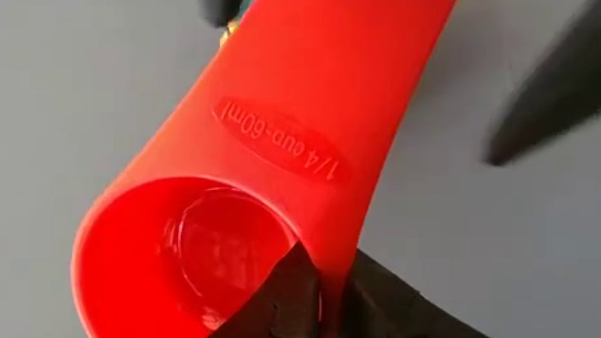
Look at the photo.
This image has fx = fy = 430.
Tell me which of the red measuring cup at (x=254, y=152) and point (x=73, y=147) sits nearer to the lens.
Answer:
The red measuring cup at (x=254, y=152)
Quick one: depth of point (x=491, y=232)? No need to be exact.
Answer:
Approx. 8 inches
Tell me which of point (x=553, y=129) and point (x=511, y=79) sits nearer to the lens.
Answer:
Point (x=553, y=129)
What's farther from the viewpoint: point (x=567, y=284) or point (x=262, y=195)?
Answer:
Point (x=567, y=284)
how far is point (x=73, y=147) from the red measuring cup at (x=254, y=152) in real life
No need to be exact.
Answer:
Approx. 8 inches
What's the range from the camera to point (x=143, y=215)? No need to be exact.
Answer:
Approx. 4 inches
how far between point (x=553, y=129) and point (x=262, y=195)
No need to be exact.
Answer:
Approx. 2 inches
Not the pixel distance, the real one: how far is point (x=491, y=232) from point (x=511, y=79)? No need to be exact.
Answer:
Approx. 3 inches
